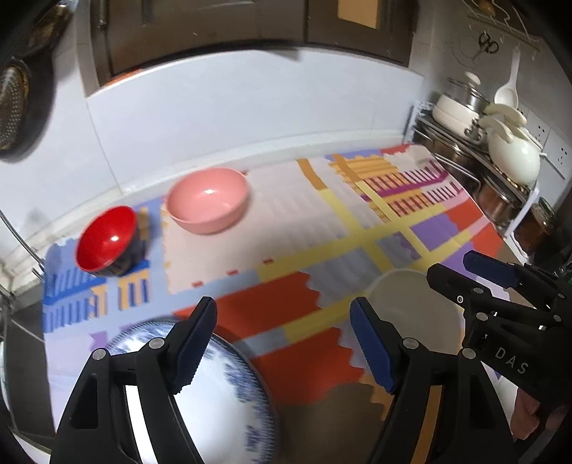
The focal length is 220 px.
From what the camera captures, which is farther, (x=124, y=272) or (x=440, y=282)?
(x=124, y=272)

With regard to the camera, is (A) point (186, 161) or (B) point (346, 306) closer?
(B) point (346, 306)

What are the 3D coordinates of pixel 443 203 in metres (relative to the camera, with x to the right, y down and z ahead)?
(0.347, -0.086, 0.380)

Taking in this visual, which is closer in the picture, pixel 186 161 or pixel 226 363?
pixel 226 363

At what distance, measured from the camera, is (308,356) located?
0.208 m

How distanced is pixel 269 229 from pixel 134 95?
0.301 metres

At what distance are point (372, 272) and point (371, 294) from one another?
81 mm

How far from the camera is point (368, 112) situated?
0.414 metres

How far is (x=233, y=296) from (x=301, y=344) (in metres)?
0.097

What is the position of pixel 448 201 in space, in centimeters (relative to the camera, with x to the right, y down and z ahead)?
(37.0, -9.3, 38.5)

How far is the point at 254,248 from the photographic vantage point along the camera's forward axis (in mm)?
295

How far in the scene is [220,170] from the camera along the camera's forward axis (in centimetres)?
32.7

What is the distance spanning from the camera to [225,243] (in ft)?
0.979

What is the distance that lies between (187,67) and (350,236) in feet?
1.168

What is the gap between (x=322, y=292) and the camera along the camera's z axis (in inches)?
10.09

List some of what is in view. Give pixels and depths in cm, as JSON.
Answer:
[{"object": "blue-patterned plate", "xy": [222, 403], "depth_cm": 15.7}, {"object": "white bowl", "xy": [411, 314], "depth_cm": 22.1}]

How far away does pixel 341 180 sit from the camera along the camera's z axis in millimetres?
397

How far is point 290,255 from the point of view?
0.290 m
